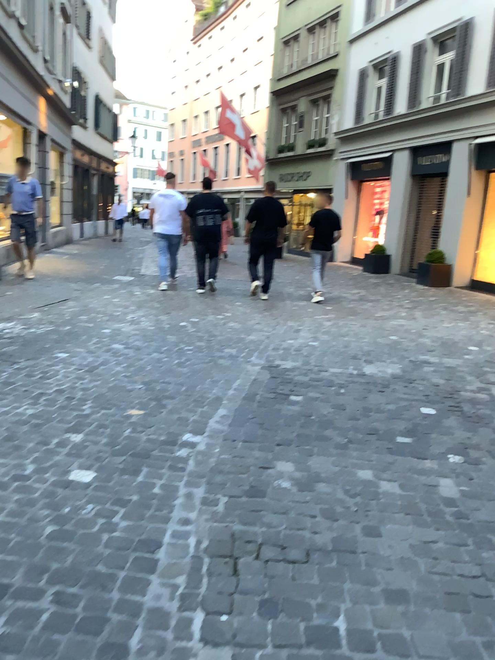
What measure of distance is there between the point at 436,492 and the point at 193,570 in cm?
128

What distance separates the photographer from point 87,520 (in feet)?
7.21

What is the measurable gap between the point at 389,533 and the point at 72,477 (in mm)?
1423

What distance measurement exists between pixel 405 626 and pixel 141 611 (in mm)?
826

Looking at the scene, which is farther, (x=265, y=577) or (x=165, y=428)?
(x=165, y=428)

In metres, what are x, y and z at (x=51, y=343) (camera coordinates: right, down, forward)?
(-1.70, 0.18, 4.79)

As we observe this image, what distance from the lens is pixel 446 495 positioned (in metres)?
2.59

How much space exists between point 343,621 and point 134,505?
1014 mm

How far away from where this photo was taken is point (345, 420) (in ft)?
11.5

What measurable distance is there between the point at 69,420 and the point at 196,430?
2.40ft

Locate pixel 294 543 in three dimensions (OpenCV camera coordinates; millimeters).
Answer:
(185, 862, 2141)

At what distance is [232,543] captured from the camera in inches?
83.7

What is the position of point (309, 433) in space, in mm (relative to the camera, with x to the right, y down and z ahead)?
(375, 659, 3281)

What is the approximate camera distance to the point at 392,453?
3041 mm

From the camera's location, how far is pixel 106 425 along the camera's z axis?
317 cm

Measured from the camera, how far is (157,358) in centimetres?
468

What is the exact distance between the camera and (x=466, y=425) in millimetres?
3543

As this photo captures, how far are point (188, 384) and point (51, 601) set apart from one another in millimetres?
2384

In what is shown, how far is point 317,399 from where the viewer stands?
3893 mm
